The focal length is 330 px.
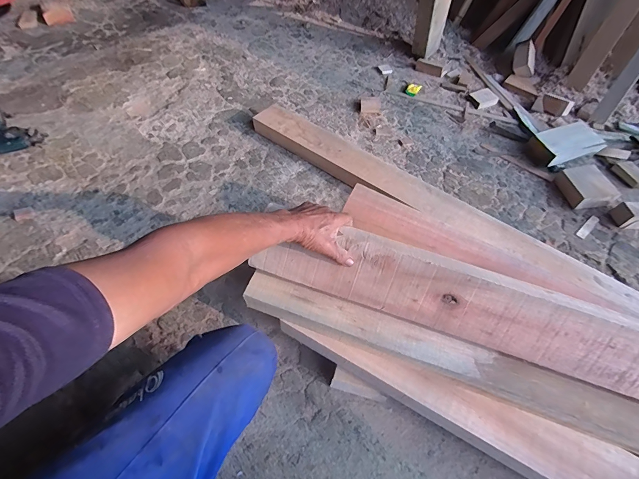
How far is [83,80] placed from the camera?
4.404 feet

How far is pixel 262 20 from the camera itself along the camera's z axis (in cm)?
176.9

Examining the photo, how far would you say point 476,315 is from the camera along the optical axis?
584 millimetres

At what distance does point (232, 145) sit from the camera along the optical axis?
3.924 ft

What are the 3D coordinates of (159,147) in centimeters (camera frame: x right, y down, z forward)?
(-56.6, -32.7, 117.8)

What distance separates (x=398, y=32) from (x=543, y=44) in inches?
26.03

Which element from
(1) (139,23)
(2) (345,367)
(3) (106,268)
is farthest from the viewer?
(1) (139,23)

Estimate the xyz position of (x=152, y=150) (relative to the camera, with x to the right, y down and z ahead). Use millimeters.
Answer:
(-588, -314, 1168)

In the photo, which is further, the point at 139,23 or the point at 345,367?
the point at 139,23

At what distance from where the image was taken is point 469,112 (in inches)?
53.22

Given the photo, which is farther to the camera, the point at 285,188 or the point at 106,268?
the point at 285,188

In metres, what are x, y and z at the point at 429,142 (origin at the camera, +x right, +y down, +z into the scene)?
(0.416, -0.368, 1.257)

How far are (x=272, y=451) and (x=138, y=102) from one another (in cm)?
131.6

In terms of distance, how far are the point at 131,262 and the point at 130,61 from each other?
1.543m

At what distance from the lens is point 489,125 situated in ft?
4.270

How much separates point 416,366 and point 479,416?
0.137 metres

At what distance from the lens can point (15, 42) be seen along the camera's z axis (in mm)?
1469

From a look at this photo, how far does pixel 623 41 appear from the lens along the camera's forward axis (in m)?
1.308

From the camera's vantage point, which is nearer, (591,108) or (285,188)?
(285,188)

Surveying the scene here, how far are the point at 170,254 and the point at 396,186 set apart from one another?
2.659ft

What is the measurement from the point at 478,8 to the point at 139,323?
6.757 feet

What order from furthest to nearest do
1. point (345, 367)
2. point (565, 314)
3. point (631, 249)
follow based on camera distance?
point (631, 249)
point (345, 367)
point (565, 314)

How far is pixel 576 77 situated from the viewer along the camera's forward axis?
1364mm
